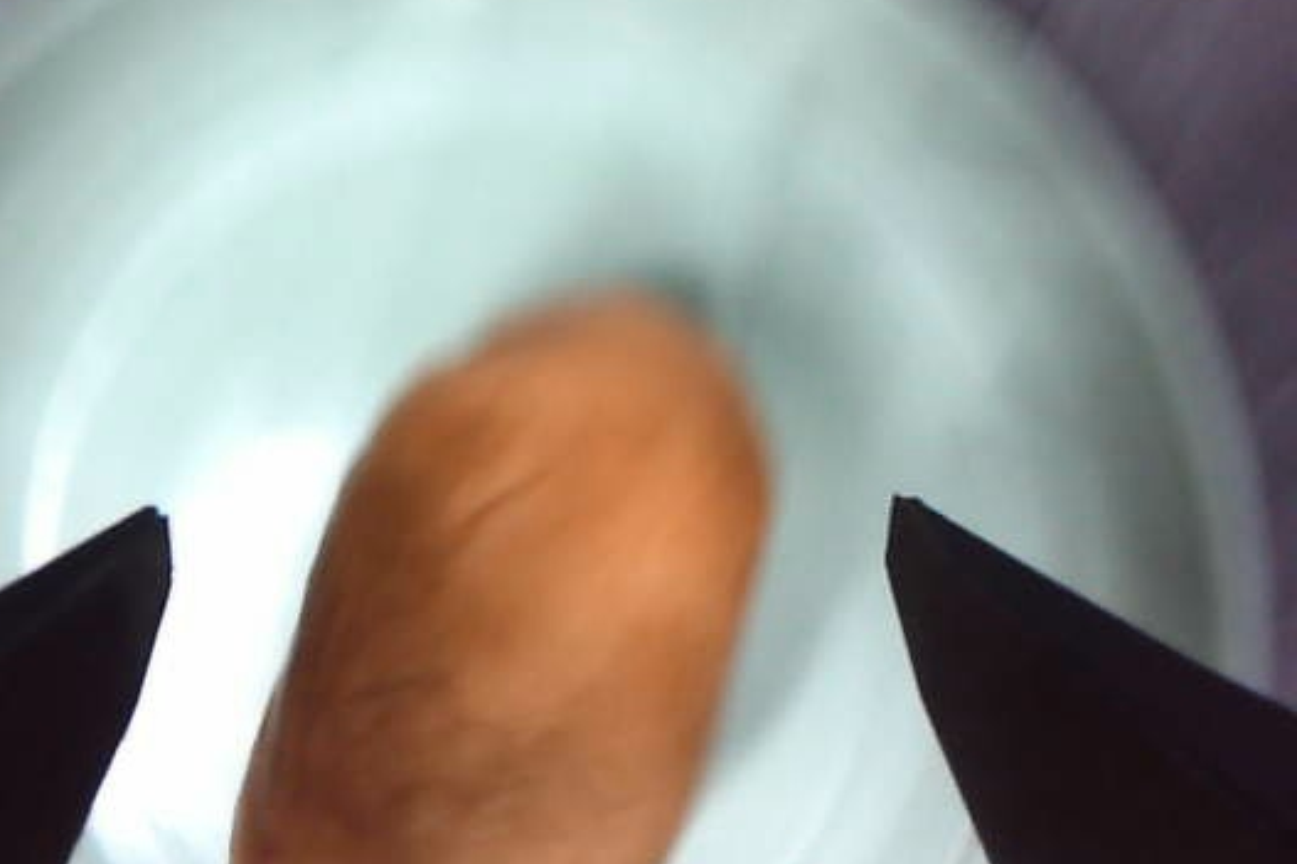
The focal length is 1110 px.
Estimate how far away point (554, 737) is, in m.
0.103
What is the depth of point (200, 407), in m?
0.166
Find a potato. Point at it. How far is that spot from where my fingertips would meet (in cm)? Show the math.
Where the fingertips would meet: at (538, 541), depth ≈ 12.3 cm
Potato: at (518, 611), depth ≈ 10.3 cm
Ahead = object depth - fingertip depth = 10.3 - 12.3 = -2.0 cm
Right of the fingertips ≈ -0.2 cm
Down from the fingertips ≈ 0.2 cm
Distance = √(ahead² + right² + down²) = √((-2.0)² + (-0.2)² + 0.2²) = 2.0 cm
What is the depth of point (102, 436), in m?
0.166
